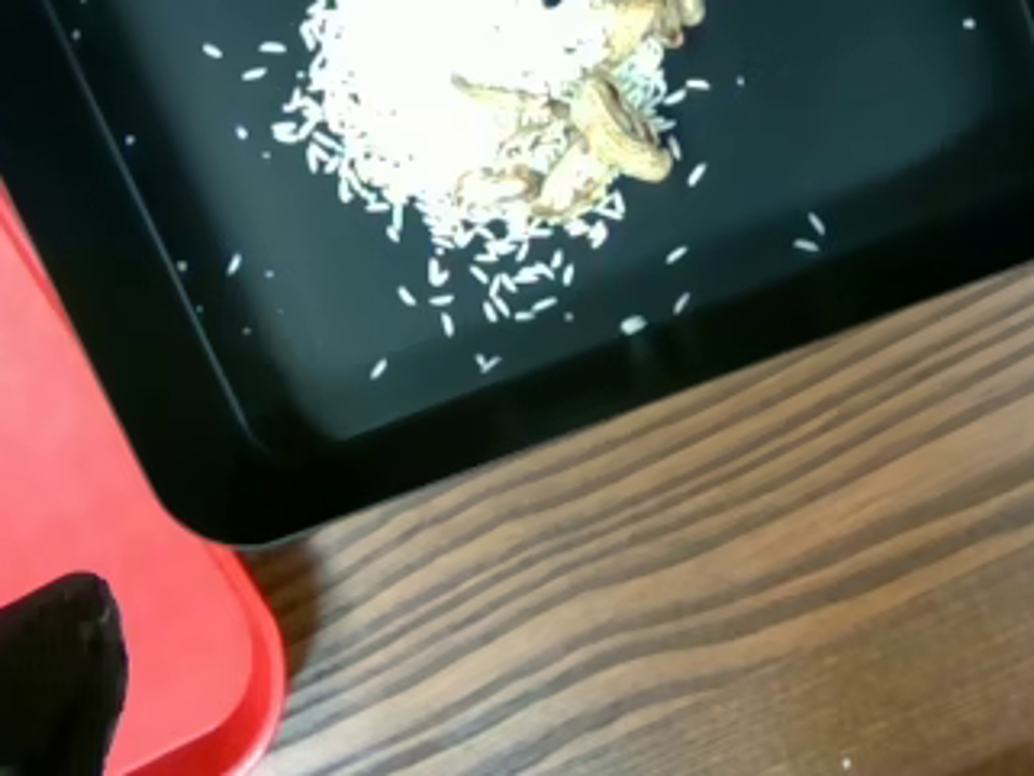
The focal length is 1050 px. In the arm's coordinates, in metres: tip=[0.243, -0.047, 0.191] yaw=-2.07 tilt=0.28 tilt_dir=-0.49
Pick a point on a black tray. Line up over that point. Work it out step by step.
Black tray: pixel (929, 107)
Spot straight below the gripper: (626, 263)
Gap right in the picture ≈ 0.082 m
Gap up in the picture ≈ 0.045 m
Picture right, in the arm's axes = (cos(yaw), sin(yaw)) = (cos(-2.07), sin(-2.07)) = (-0.479, -0.878)
Picture up, in the arm's axes = (-sin(yaw), cos(yaw)) = (0.878, -0.479)
Move = gap right × picture right + gap up × picture up = 0.082 × (-0.479, -0.878) + 0.045 × (0.878, -0.479) = (0.000, -0.094) m
Goal = tip + move = (0.243, -0.047) + (0.000, -0.094) = (0.243, -0.141) m
Distance to move = √(0.000² + (-0.094)²) = 0.094 m
Lined up to begin with (within 0.02 m)? 0.094 ≥ 0.02, so no
